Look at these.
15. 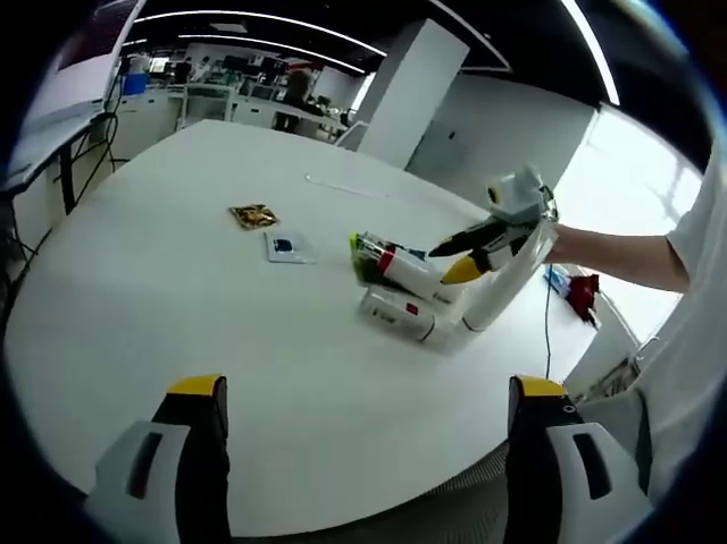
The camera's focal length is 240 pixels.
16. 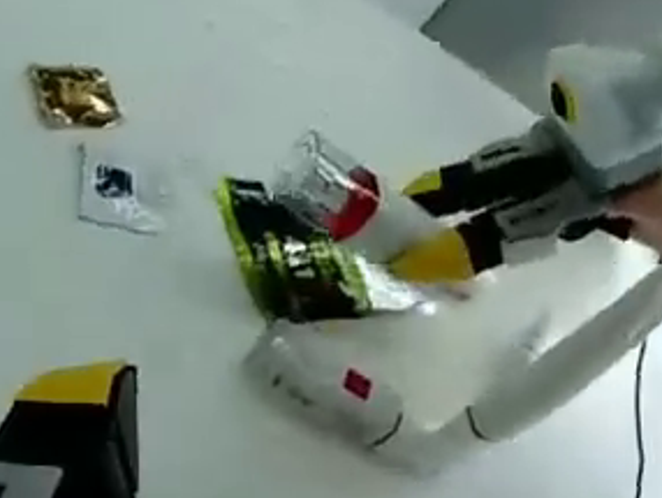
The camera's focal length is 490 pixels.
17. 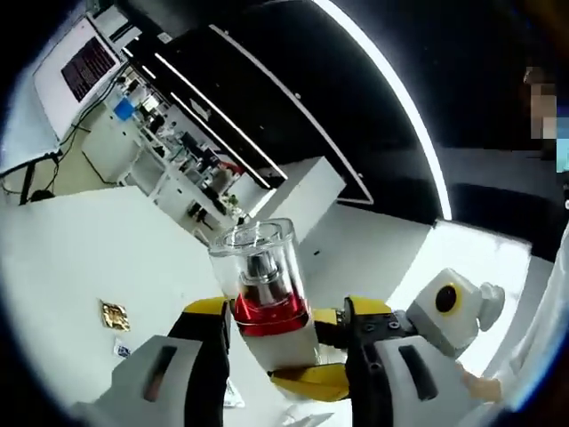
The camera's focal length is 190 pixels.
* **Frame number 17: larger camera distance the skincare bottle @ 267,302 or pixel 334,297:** Pixel 334,297
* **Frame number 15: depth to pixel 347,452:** 143 mm
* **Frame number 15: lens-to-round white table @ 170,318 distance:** 155 mm
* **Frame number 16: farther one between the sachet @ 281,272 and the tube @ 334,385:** The sachet
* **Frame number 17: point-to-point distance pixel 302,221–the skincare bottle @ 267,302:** 3070 mm
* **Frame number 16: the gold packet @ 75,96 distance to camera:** 292 mm
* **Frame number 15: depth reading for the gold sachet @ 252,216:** 318 mm
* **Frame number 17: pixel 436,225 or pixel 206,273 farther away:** Pixel 436,225
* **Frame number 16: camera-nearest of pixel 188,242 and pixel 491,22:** Pixel 188,242
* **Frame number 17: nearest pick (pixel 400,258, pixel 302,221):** Pixel 400,258
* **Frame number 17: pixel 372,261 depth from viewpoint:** 2675 mm
